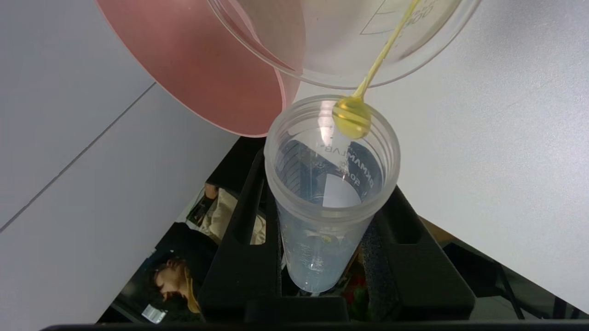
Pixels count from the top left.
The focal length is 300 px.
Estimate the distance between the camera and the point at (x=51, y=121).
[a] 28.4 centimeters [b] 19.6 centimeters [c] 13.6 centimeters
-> a
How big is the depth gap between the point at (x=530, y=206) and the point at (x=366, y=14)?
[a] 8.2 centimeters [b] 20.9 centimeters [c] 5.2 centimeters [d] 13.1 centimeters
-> c
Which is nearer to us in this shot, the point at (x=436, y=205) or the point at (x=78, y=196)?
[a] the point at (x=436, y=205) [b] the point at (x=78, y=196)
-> a
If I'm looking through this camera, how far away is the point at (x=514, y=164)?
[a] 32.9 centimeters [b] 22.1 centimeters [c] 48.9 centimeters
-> b
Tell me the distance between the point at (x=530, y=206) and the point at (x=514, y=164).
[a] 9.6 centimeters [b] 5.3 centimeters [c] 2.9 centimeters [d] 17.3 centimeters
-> b
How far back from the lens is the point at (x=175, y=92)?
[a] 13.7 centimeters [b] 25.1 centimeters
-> b
